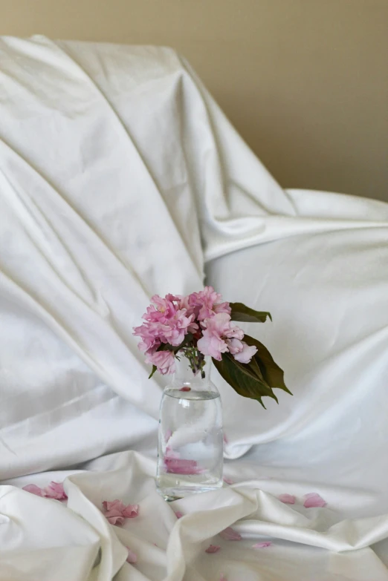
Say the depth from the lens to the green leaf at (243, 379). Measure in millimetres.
1010 millimetres

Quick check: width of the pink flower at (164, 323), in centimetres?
5.6 centimetres

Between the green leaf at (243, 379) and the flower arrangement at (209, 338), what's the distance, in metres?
0.065 metres

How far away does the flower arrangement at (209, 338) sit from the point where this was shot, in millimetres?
972 millimetres

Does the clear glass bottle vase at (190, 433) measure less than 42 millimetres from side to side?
No

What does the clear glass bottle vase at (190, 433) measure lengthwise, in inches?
5.3 inches

